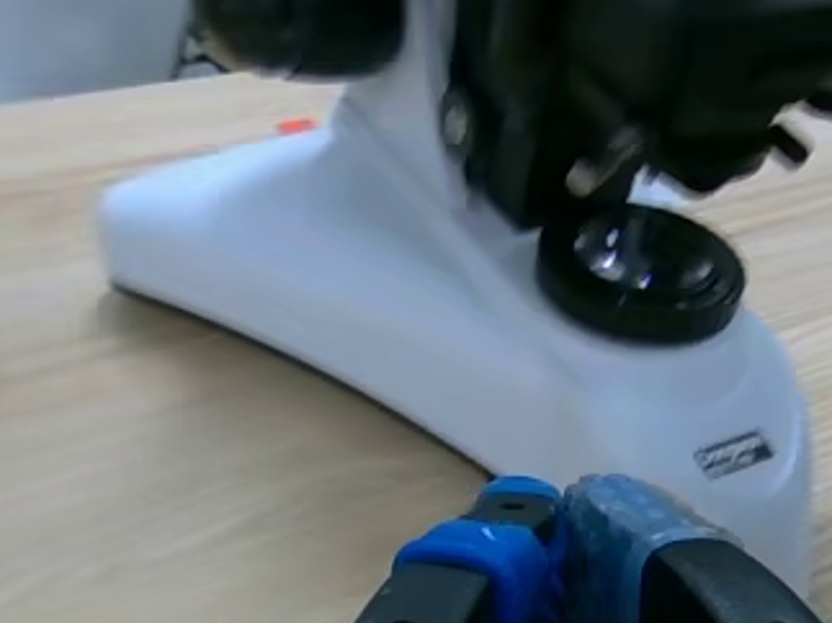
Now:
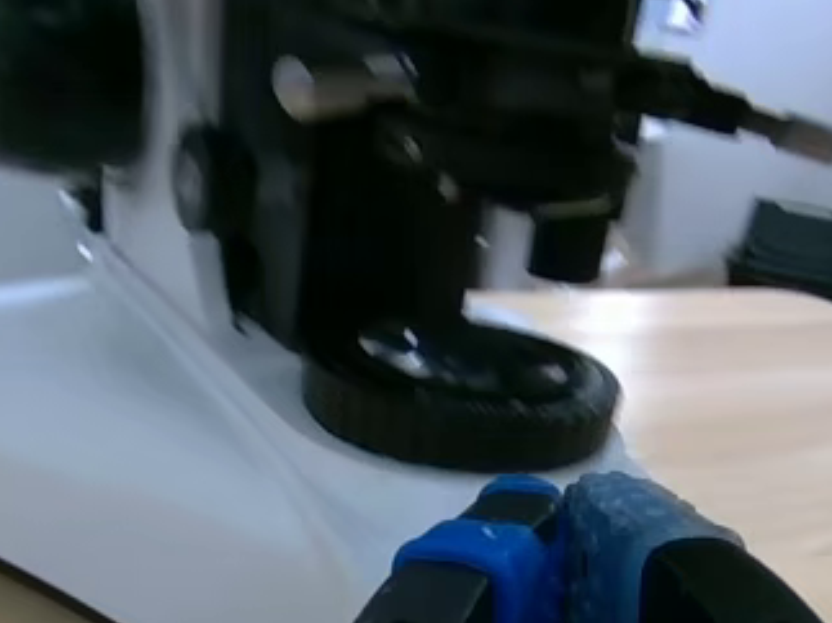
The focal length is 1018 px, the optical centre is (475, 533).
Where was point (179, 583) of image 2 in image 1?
[453, 400]
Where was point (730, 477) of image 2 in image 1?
[818, 245]
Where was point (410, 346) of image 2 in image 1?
[610, 247]
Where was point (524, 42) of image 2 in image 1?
[704, 101]
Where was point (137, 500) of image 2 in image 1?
[423, 346]
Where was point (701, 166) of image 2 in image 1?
out of view
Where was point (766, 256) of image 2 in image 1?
out of view
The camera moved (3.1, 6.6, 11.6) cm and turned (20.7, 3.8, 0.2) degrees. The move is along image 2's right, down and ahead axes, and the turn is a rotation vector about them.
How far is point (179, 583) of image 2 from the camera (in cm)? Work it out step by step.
Match in image 1: (453, 400)
Lens distortion: small
Without the rotation = (453, 400) rotated by (-20.7, -3.8, -0.2) degrees = (384, 773)
Parallax in x = 384 − 179 = 205 px
Pixels from centre = 384 − 475 = -91 px
Depth = (focal length × move right − pixels from centre × move ahead) / parallax = (1018 × 3.1 − (-91) × 11.6) / 205 = (3155.8 − (-1055.6)) / 205 = 4211.4 / 205 = 20.5 cm
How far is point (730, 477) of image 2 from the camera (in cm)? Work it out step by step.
Match in image 1: (818, 245)
Lens distortion: small
Without the rotation = (818, 245) rotated by (-20.7, -3.8, -0.2) degrees = (733, 621)
Parallax in y = 621 − 477 = 144 px
Pixels from centre = 621 − 533 = 88 px
Depth = (focal length × move down − pixels from centre × move ahead) / parallax = (1018 × 6.6 − 88 × 11.6) / 144 = (6718.8 − 1020.8) / 144 = 5698 / 144 = 39.6 cm
